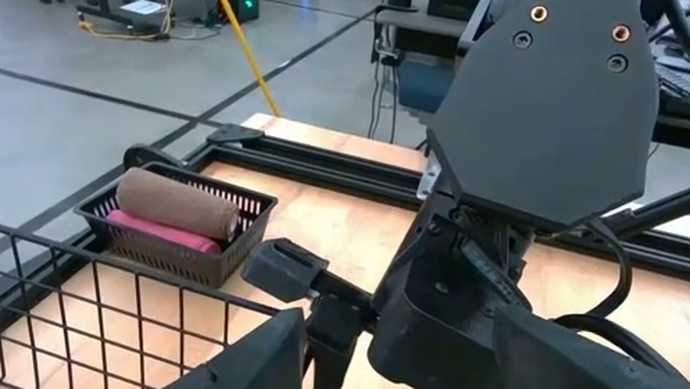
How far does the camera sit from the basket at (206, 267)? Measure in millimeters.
404 millimeters

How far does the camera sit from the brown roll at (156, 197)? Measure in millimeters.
405 millimeters

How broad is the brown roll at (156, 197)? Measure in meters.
0.038 meters

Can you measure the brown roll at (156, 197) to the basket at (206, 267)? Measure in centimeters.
7.7 centimeters

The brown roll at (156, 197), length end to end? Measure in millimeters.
109 millimeters

